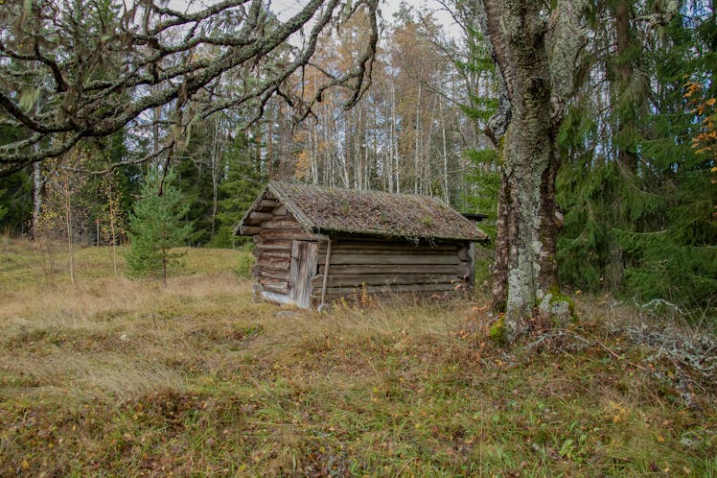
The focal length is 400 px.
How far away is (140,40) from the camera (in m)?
3.33

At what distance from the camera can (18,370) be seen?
5.50 metres

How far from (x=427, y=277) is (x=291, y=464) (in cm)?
810

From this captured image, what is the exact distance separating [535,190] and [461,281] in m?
6.69

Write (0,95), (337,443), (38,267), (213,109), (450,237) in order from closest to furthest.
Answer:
(0,95) < (337,443) < (213,109) < (450,237) < (38,267)

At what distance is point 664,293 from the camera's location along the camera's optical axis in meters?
7.19

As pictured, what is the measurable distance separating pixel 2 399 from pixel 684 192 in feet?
34.3

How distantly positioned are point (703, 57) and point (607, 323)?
540cm

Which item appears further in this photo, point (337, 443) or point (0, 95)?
point (337, 443)

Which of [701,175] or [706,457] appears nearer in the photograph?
[706,457]

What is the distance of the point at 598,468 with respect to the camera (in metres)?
2.84

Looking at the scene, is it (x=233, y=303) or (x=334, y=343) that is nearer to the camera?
(x=334, y=343)

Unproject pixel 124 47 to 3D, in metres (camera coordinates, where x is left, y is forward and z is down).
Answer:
(1.81, 3.11, -1.47)

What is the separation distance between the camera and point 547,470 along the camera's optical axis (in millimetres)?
2894

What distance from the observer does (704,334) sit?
4227 mm

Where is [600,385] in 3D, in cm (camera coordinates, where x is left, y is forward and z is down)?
(-233, 389, 141)

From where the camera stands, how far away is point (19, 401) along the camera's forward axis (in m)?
4.25

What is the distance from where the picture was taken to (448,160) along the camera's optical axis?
22.4 meters

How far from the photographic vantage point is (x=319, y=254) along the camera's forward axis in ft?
31.6

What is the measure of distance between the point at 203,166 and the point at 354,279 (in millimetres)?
24607

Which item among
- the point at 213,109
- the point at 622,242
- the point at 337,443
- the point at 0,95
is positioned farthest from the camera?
the point at 622,242

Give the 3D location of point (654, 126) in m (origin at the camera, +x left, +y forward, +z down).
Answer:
(-5.77, 7.88, -2.20)

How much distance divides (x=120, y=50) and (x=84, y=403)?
343cm
